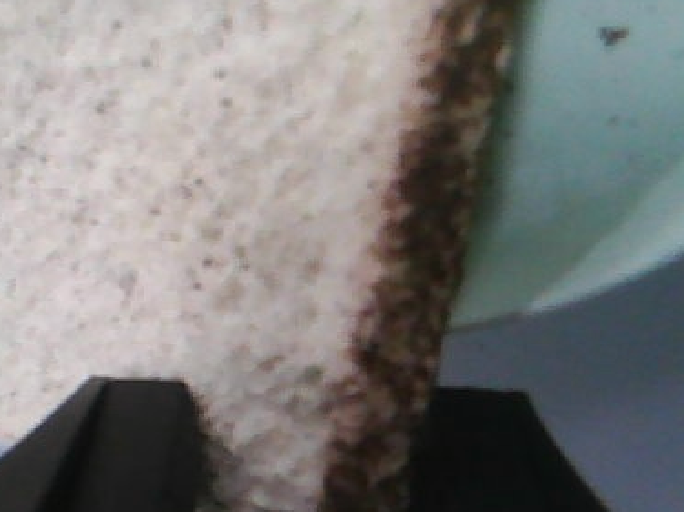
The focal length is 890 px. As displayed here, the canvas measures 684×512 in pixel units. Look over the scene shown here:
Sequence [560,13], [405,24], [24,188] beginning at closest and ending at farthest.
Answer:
[405,24] → [560,13] → [24,188]

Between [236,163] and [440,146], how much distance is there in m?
0.026

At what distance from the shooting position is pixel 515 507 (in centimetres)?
9.0

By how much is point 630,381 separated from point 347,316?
0.159ft

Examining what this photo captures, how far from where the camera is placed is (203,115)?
0.346 ft

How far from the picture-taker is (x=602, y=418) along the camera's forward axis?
0.419 ft

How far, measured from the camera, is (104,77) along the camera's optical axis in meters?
0.115

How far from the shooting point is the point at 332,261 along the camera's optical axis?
97 mm

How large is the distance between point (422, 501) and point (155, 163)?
52 millimetres

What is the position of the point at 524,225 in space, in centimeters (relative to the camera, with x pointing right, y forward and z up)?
(2.3, 11.2, 0.4)

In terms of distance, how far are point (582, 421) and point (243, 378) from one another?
0.168 feet

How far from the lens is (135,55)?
11.0 centimetres

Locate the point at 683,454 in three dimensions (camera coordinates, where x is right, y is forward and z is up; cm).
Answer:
(4.6, 12.3, -2.7)

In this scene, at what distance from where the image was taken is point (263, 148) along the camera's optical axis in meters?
0.101

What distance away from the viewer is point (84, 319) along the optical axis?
0.129 meters

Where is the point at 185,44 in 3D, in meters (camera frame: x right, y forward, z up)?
(-0.019, 0.105, 0.025)

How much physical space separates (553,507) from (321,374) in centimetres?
2.8

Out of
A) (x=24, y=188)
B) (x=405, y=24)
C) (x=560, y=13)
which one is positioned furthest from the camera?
(x=24, y=188)

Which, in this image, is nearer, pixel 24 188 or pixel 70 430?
pixel 70 430

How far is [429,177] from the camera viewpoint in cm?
9.1

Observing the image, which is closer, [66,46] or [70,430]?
[70,430]

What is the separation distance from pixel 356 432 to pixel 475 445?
0.043 ft

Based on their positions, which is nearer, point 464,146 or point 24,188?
point 464,146
